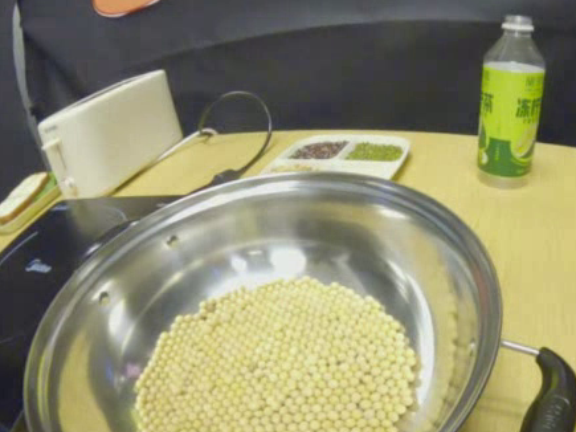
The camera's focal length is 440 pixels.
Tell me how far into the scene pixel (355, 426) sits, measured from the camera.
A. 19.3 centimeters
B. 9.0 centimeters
A. 19.3 centimeters
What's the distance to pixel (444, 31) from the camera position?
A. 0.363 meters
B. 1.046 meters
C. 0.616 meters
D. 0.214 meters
C. 0.616 meters
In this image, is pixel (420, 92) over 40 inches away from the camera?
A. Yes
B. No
B. No
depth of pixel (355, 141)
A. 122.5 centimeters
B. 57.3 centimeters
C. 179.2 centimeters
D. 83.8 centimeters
B. 57.3 centimeters
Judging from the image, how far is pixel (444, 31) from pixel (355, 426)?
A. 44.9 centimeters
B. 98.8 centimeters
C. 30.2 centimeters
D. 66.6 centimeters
D. 66.6 centimeters
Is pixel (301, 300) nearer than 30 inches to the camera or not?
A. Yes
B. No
A. Yes
